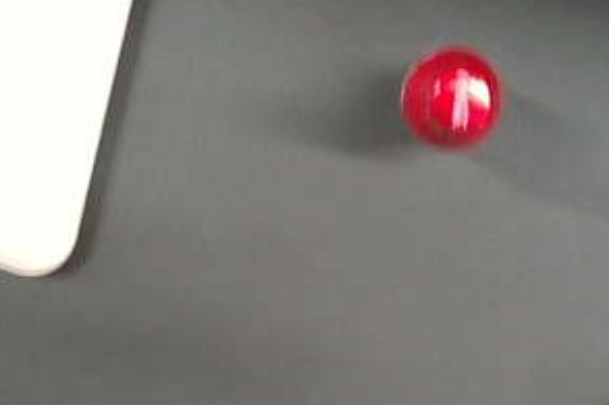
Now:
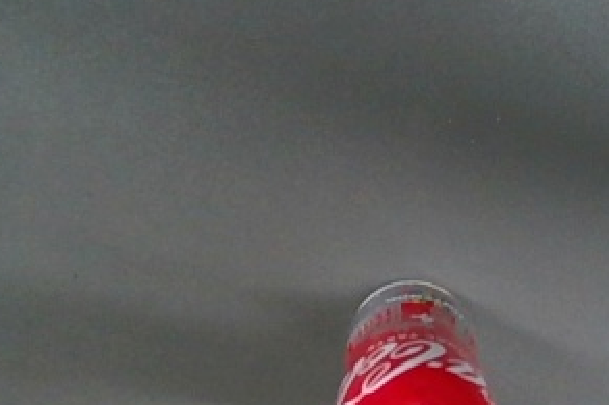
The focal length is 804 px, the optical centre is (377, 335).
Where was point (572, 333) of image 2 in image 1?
[548, 95]
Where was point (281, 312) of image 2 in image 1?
[357, 77]
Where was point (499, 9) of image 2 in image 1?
out of view
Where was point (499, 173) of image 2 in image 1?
out of view
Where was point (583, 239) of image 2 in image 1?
[556, 30]
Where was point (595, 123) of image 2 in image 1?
out of view
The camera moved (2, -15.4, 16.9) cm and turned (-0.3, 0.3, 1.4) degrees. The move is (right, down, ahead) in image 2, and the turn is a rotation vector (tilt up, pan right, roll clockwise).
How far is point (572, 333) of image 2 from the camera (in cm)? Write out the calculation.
Same point in image 1: (548, 95)
Lens distortion: small
Without the rotation = (548, 95) rotated by (0.3, -0.3, -1.4) degrees = (538, 87)
Shift in y = 87 − 333 = -246 px
Pixels from centre = 87 − 335 = -248 px
Depth = (focal length × move down − pixels from centre × move ahead) / shift = (804 × (-15.4) − (-248) × 16.9) / (-246) = (-12381.6 − (-4191.2)) / (-246) = -8190.4 / (-246) = 33.3 cm
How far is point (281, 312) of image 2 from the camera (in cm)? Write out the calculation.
Same point in image 1: (357, 77)
Lens distortion: small
Without the rotation = (357, 77) rotated by (0.3, -0.3, -1.4) degrees = (346, 73)
Shift in y = 73 − 312 = -239 px
Pixels from centre = 73 − 335 = -262 px
Depth = (focal length × move down − pixels from centre × move ahead) / shift = (804 × (-15.4) − (-262) × 16.9) / (-239) = (-12381.6 − (-4427.8)) / (-239) = -7953.8 / (-239) = 33.3 cm
